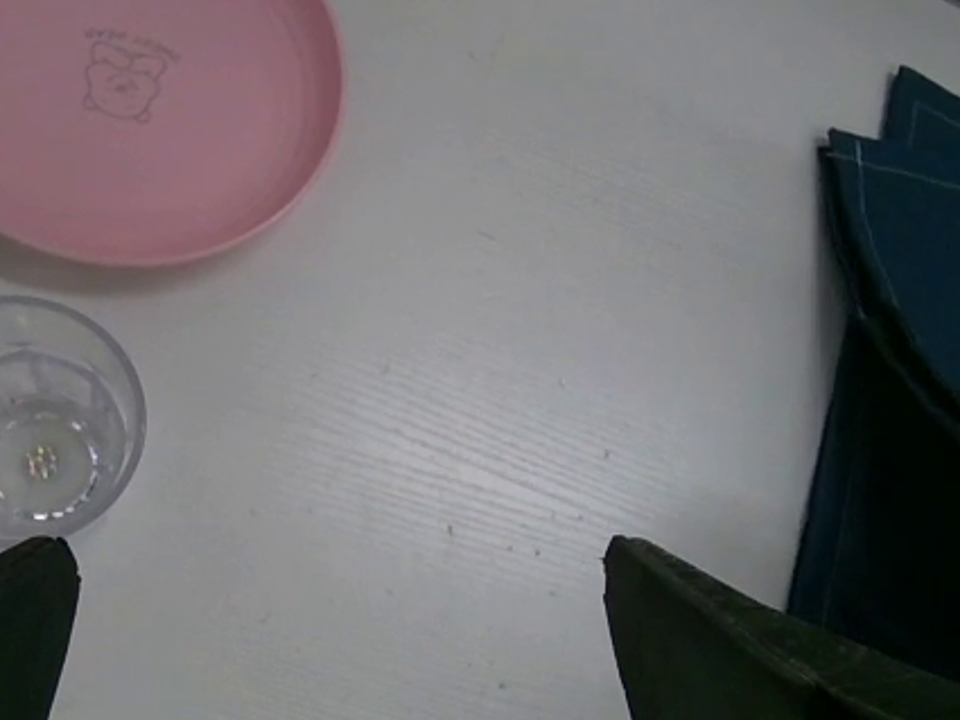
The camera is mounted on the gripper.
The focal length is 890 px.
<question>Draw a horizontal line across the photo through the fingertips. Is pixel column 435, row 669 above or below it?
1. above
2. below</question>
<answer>2.</answer>
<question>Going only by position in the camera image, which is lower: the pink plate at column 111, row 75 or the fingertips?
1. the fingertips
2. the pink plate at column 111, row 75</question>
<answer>1.</answer>
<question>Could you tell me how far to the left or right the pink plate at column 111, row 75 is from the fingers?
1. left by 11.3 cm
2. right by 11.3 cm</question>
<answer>1.</answer>
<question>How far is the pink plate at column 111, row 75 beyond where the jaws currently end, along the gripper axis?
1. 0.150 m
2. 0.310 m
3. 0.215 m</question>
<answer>2.</answer>
